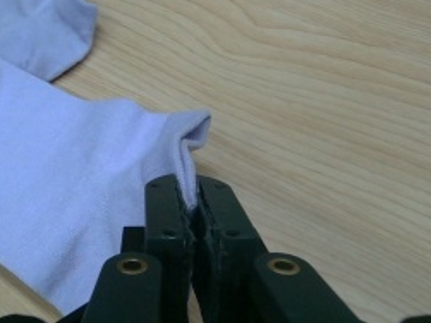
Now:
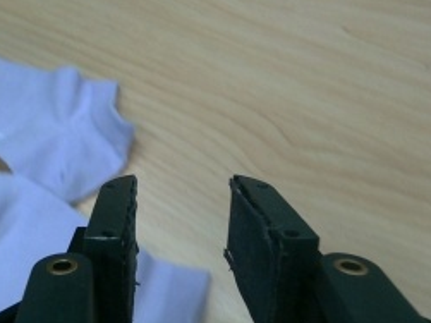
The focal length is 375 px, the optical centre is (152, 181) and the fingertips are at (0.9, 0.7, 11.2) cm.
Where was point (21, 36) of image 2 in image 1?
out of view
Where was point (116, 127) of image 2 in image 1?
[79, 11]
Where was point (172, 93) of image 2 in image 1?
out of view
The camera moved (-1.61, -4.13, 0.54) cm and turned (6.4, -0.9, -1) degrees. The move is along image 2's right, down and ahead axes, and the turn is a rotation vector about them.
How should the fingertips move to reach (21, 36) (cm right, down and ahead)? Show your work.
In image 1: out of view, so can't triangulate
Depth by eye ≈ 30.8 cm
Right of the camera = (x - centre x) · depth / focal length = (21 - 152) · 30.8 / 375 = -10.8 cm
Down from the camera = (y - centre y) · depth / focal length = (36 - 181) · 30.8 / 375 = -11.9 cm
From the fingertips = (right, down, depth) - fingertips = (-10.8, -11.9, 30.8) - (0.9, 0.7, 11.2) = (-11.7, -12.6, 19.6) cm
Between the fingers? no
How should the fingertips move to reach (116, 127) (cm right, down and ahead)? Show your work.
In image 1: (79, 11)
Lens distortion: small
Corrected for the turn = (79, 11) rotated by (-6.4, 0.9, 1) degrees = (91, 59)
Parallax in y = 59 - 127 = -68 px
Pixels from centre = 59 - 181 = -122 px
Depth = (focal length · move down - pixels from centre · move ahead) / parallax = (375 · (-4.13) - (-122) · 0.54) / (-68) = (-1548.75 - (-65.88)) / (-68) = -1482.87 / (-68) = 21.8 cm
Right of the camera = (x - centre x) · depth / focal length = (116 - 152) · 21.8 / 375 = -2.1 cm
Down from the camera = (y - centre y) · depth / focal length = (127 - 181) · 21.8 / 375 = -3.1 cm
From the fingertips = (right, down, depth) - fingertips = (-2.1, -3.1, 21.8) - (0.9, 0.7, 11.2) = (-3.0, -3.8, 10.6) cm
Between the fingers? no
